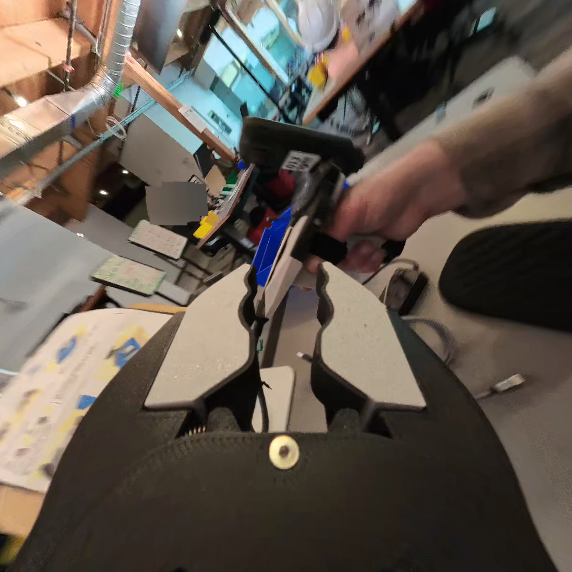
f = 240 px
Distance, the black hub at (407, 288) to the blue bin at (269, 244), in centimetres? 46.7 centimetres
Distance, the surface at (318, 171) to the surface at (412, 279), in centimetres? 22.2 centimetres
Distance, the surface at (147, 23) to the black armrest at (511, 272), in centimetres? 520.4 centimetres
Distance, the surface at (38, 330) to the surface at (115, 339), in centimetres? 428.5 centimetres
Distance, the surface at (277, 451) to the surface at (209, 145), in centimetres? 507.3 centimetres
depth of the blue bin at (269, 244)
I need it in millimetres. 741 millimetres
